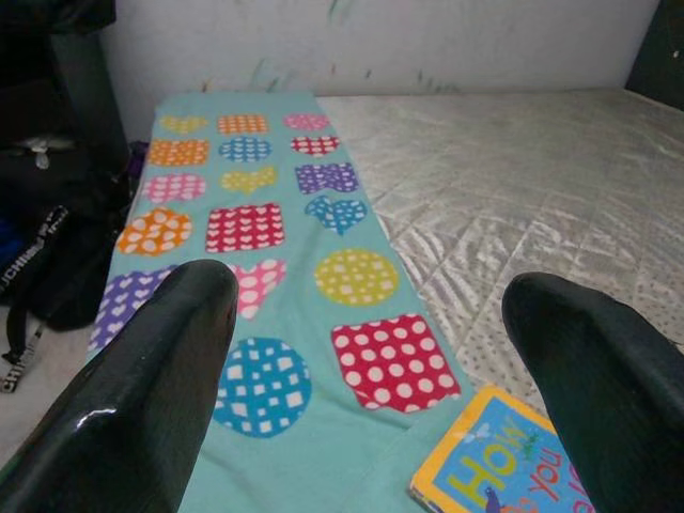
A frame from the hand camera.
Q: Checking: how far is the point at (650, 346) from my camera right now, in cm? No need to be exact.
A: The camera is 7cm from the point at (650, 346).
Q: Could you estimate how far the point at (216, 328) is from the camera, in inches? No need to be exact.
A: About 3in.
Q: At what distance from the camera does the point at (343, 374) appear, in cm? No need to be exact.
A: It's roughly 55cm from the lens.
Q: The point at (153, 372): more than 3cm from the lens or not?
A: yes
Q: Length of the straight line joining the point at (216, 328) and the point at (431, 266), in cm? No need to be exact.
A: That's roughly 68cm.
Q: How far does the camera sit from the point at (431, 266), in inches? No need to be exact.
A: About 29in from the camera.
